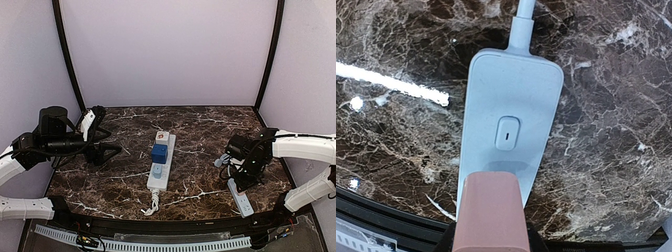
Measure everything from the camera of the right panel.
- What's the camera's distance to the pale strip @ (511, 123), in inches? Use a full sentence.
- The range from the camera to the pale strip @ (511, 123) is 4.0 inches.
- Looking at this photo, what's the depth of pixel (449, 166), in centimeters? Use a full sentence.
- The distance between the lens and pixel (449, 166) is 14.7 centimeters.
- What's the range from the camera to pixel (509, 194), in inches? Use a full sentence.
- The camera sees pixel (509, 194) at a depth of 3.3 inches.
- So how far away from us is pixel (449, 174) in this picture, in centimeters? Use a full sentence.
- From where the picture was taken, pixel (449, 174) is about 15.0 centimeters away.
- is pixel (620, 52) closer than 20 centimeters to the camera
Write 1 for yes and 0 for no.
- 1
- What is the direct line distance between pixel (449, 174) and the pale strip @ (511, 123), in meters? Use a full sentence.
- In the real scene, pixel (449, 174) and the pale strip @ (511, 123) are separated by 0.075 meters, point to point.
